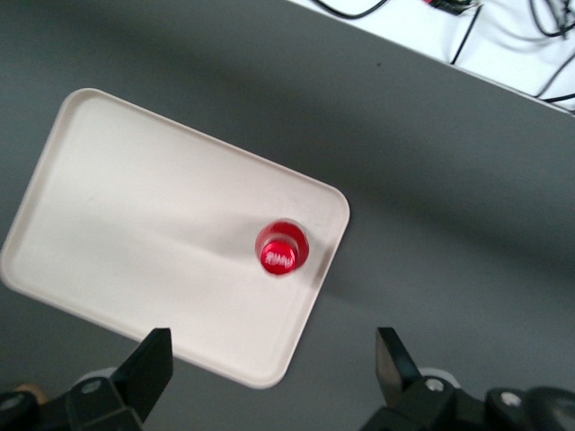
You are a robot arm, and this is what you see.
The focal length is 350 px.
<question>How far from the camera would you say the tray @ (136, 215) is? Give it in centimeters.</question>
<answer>43.4 centimeters</answer>
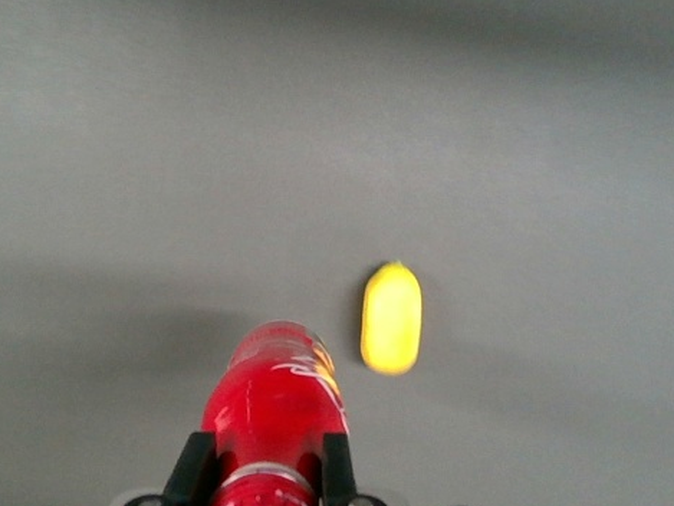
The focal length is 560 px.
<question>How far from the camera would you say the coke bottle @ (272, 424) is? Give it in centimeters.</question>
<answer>14.9 centimeters</answer>
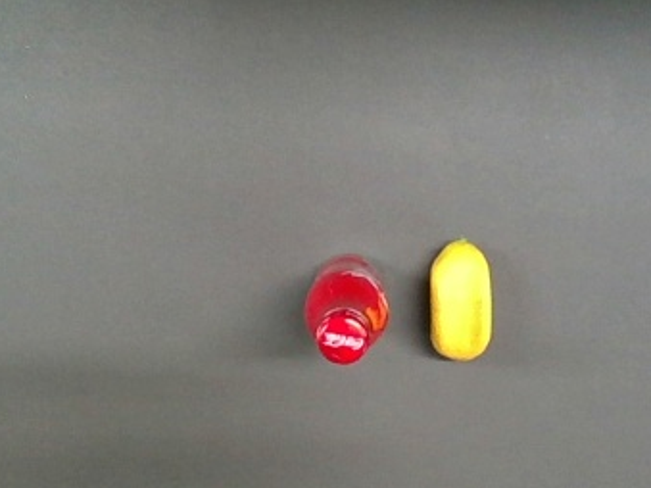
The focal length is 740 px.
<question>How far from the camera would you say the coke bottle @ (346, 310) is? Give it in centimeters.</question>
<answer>39.9 centimeters</answer>
